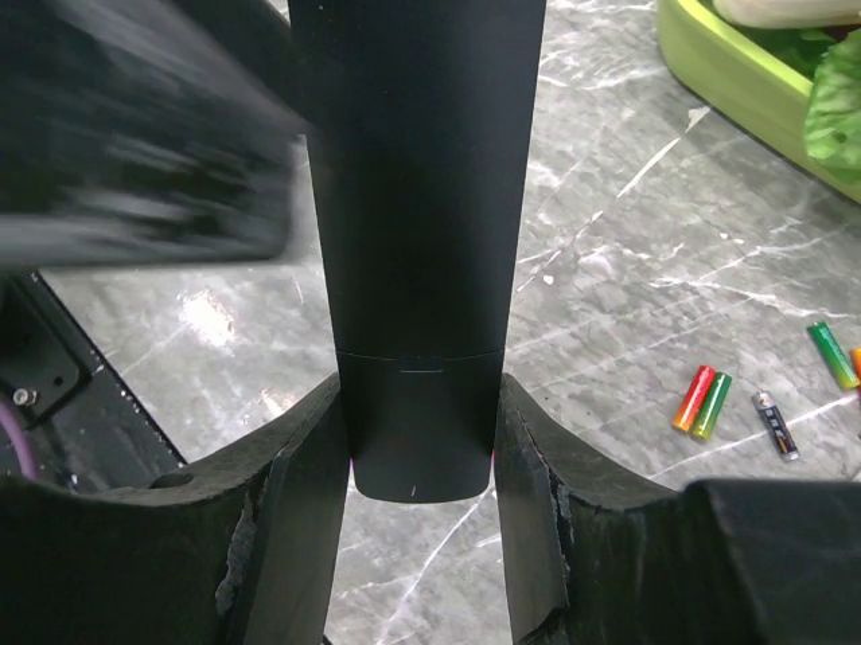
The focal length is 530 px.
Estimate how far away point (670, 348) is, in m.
0.339
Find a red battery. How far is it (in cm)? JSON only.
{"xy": [704, 376], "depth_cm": 32.7}
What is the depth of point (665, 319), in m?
0.344
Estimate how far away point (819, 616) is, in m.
0.029
